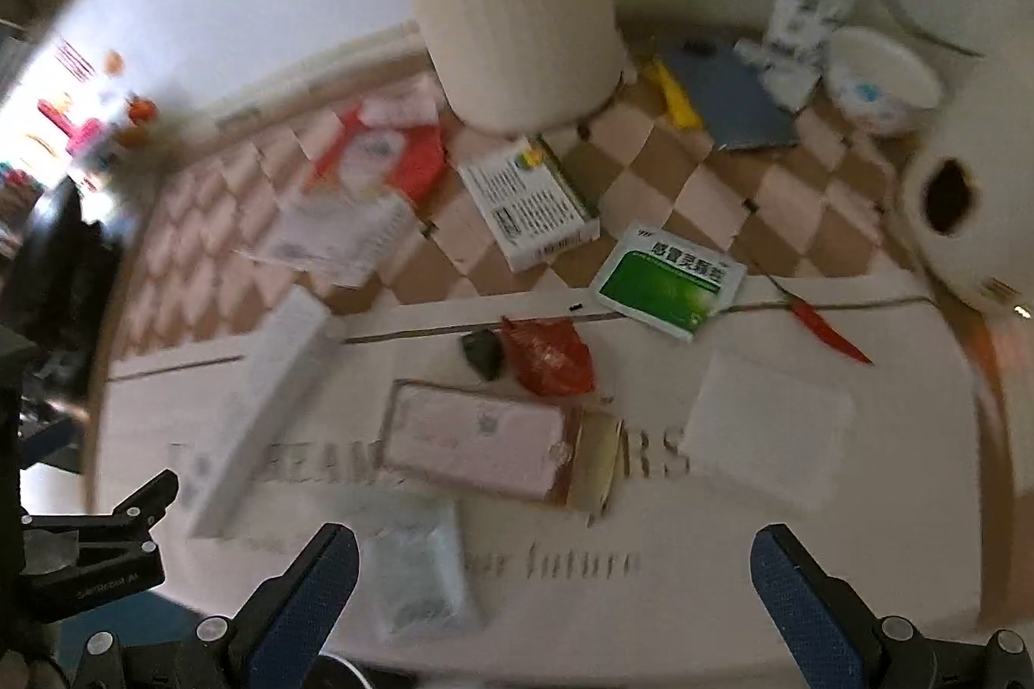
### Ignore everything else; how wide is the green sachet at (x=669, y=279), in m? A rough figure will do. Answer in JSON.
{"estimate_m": 0.08}

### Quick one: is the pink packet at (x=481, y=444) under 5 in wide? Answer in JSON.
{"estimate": true}

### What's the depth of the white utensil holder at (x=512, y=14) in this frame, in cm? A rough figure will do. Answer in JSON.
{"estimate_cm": 24}

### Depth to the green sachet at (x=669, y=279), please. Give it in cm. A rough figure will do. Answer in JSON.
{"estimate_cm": 28}

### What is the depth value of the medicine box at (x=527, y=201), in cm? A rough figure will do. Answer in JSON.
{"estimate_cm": 31}

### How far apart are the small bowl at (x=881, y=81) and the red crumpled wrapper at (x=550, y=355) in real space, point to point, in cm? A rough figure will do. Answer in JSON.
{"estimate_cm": 36}

